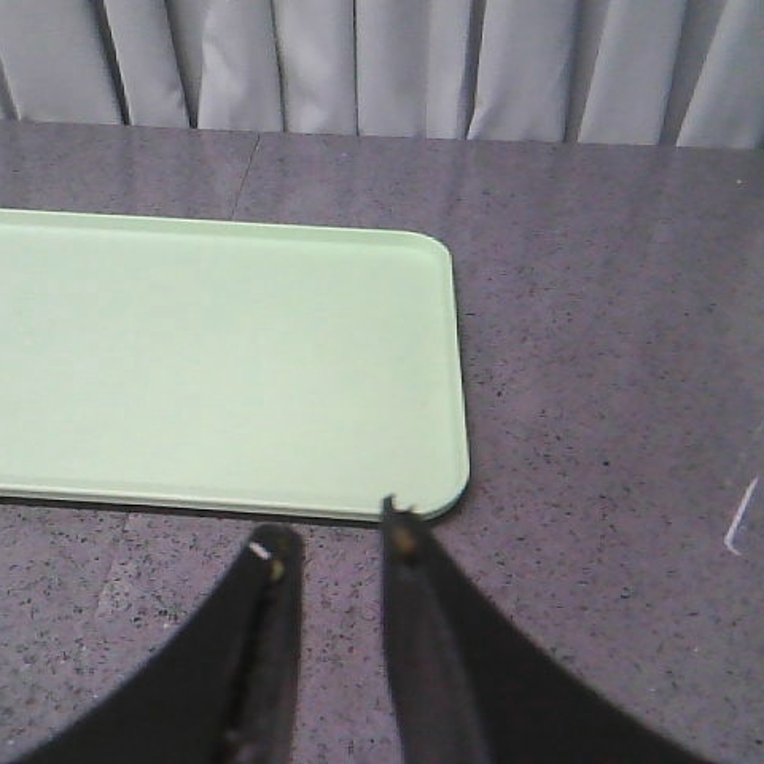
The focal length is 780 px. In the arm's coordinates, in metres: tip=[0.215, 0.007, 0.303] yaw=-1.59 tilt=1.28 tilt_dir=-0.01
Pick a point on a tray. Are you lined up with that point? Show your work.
Tray: at (202, 365)
Going straight down, the gripper lands: below the picture
Error right in the picture ~ -0.080 m
Error up in the picture ~ 0.289 m
Picture right, in the arm's axes = (cos(yaw), sin(yaw)) = (cos(-1.59), sin(-1.59)) = (-0.019, -1.000)
Picture up, in the arm's axes = (-sin(yaw), cos(yaw)) = (1.000, -0.019)
Move = error right * picture right + error up * picture up = -0.080 * (-0.019, -1.000) + 0.289 * (1.000, -0.019) = (0.291, 0.075) m
Goal = tip + move = (0.215, 0.007) + (0.291, 0.075) = (0.506, 0.082) m
Length of the move = sqrt(0.291**2 + 0.075**2) = 0.301 m
Lined up (within 0.02 m)? 0.301 >= 0.02, so no
